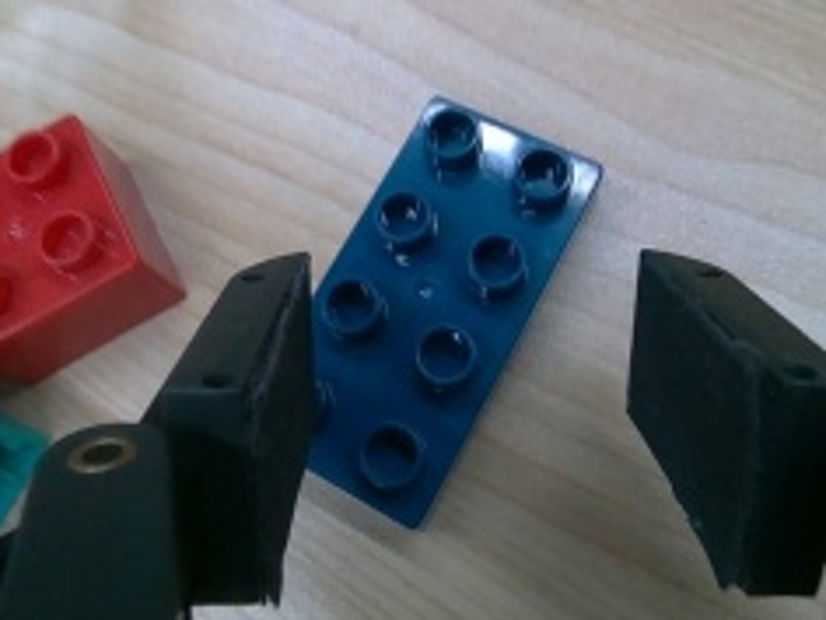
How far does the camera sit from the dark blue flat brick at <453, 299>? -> 11.9 centimetres or so.
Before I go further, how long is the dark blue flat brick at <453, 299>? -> Around 6.3 centimetres, longest side.
